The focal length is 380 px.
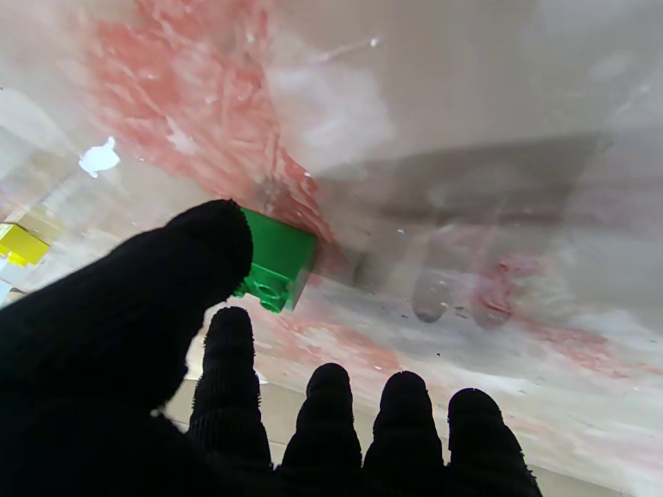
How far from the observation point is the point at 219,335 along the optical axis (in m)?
0.13

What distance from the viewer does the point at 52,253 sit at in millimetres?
300

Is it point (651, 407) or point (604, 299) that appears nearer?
point (604, 299)

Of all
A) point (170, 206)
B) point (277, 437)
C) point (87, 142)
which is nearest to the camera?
point (87, 142)

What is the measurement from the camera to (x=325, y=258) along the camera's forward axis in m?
0.15

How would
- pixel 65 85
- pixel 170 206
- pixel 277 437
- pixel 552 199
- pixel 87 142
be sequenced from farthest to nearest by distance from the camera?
pixel 277 437, pixel 170 206, pixel 87 142, pixel 65 85, pixel 552 199

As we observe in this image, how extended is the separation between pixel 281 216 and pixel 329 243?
20 mm

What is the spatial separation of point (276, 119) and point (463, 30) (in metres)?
0.05

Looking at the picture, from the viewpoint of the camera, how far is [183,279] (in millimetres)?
70

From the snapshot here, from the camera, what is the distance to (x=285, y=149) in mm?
104

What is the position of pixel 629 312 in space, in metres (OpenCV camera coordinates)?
(0.085, 0.018, 0.114)

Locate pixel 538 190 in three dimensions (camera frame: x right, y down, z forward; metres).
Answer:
(0.046, -0.013, 0.088)

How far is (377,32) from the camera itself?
2.78 inches

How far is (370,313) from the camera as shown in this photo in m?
0.18

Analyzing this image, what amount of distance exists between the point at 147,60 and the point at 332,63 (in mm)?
50

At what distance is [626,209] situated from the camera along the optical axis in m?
0.09

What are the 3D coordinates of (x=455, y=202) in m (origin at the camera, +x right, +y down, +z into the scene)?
(0.032, -0.012, 0.100)

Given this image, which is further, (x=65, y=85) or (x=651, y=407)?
(x=651, y=407)

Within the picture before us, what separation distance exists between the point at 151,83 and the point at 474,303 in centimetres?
12.5

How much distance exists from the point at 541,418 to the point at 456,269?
0.479 ft

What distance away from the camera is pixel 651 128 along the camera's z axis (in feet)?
0.23

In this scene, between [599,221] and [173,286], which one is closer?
[173,286]

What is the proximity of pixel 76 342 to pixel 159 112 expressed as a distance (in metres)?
0.08
